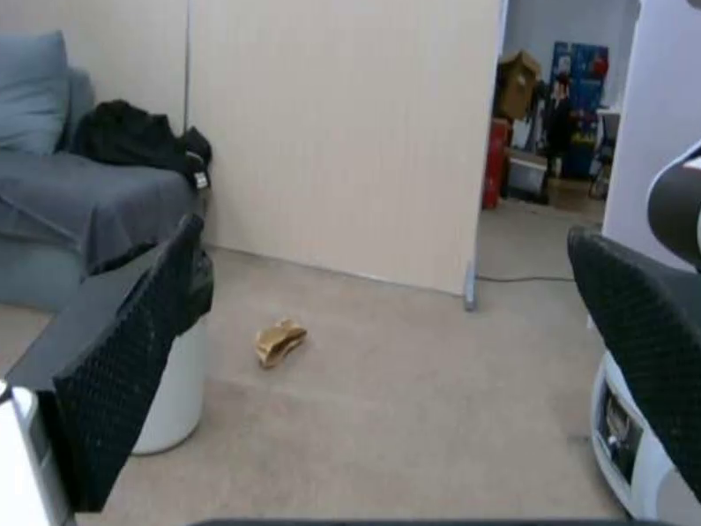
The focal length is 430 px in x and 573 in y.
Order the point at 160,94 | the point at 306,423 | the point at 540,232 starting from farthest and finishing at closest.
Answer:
the point at 540,232 > the point at 160,94 > the point at 306,423

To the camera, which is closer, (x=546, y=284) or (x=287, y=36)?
(x=287, y=36)

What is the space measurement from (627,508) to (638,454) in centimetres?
8.8

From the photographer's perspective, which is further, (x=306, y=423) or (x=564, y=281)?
(x=564, y=281)

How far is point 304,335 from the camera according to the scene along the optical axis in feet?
4.391

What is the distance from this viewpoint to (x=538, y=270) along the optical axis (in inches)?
90.81

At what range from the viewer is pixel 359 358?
4.196ft

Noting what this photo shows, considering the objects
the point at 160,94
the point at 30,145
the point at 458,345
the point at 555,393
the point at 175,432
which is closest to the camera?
the point at 175,432

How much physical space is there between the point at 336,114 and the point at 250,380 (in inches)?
39.55

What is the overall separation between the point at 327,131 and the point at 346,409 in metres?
1.039

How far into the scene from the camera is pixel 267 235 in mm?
1959

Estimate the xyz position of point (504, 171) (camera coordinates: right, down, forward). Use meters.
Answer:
(1.591, -0.704, 4.420)

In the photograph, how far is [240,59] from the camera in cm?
185.3

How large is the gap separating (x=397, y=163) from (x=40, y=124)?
1.429 m

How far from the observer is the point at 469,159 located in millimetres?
1751

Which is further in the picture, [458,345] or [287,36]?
[287,36]

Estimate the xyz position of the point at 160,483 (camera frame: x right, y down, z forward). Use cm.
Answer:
(-35.1, 30.4, 80.3)

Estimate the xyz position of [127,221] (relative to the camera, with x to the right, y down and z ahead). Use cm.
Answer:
(-67.7, -9.5, 131.3)

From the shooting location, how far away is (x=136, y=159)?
169.4 centimetres

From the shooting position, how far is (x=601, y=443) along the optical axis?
92.1 centimetres

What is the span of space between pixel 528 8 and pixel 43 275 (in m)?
6.325

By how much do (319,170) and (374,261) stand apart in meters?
0.378

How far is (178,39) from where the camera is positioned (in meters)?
1.881
